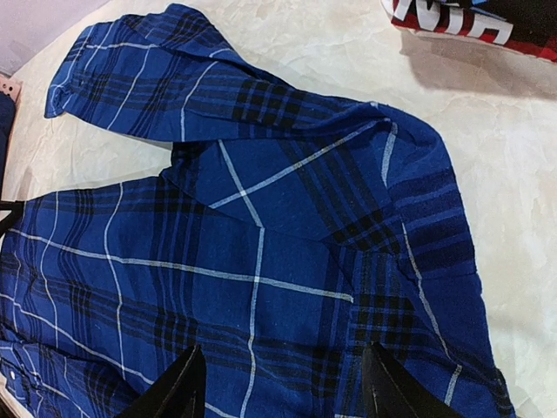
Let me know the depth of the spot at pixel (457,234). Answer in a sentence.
Its depth is about 3.9 in.
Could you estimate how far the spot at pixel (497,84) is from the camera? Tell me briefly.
Approximately 5.9 in.
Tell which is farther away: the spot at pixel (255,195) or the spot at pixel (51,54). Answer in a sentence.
The spot at pixel (51,54) is the more distant one.
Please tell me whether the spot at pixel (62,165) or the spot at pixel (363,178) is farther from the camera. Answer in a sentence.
The more distant is the spot at pixel (62,165).
